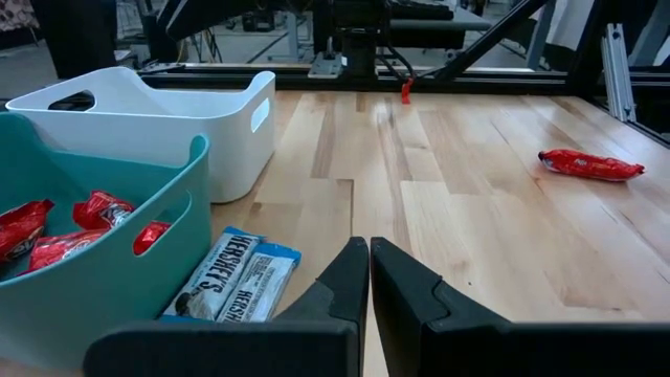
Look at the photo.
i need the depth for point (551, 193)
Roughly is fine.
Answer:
31cm
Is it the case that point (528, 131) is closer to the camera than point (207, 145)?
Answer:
no
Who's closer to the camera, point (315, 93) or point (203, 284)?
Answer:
point (203, 284)
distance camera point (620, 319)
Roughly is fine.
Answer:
20cm
